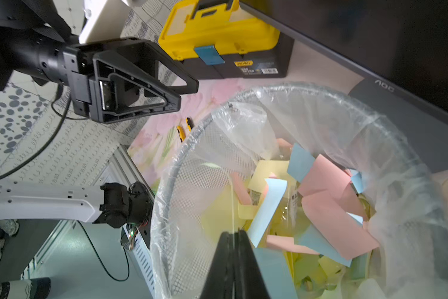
> Tell me if the blue note @ (x=302, y=160) would slide into a 2 centimetres opening without touching the sides.
No
> Which one is closer up, the blue note @ (x=302, y=160) or the pink note @ (x=352, y=240)?
The pink note
> how far is the blue note @ (x=302, y=160) from the sticky note @ (x=276, y=185) in real life
Answer in centimeters.
Around 6 centimetres
> Depth to the sticky note @ (x=276, y=185), please. Answer in centimeters.
Around 25 centimetres
> Guess how far the yellow toolbox @ (x=223, y=44) is from the lens. Answer in centimeters.
Around 47 centimetres
